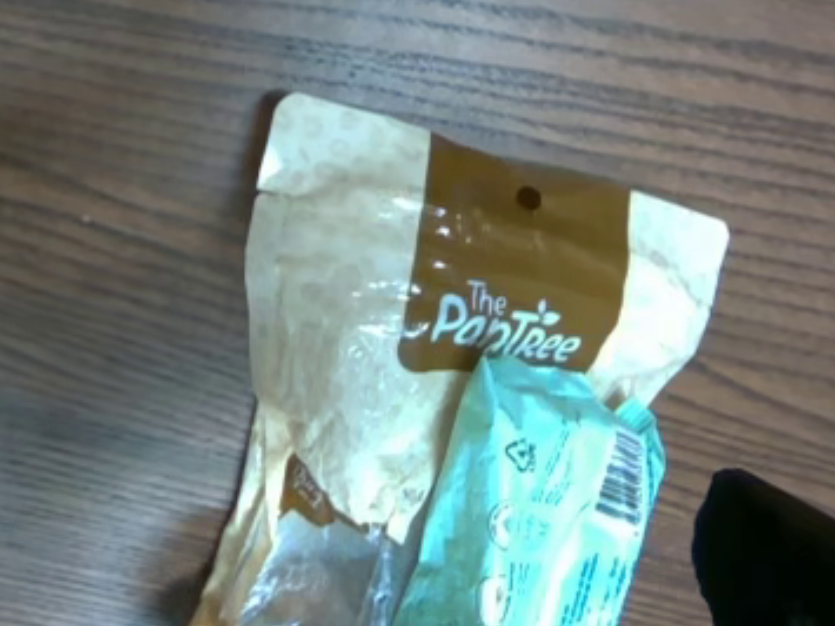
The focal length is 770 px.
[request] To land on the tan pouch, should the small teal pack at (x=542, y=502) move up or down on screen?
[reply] up
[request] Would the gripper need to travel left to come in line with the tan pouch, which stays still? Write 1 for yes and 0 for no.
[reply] 0
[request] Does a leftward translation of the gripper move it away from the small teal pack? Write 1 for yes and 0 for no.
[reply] 1
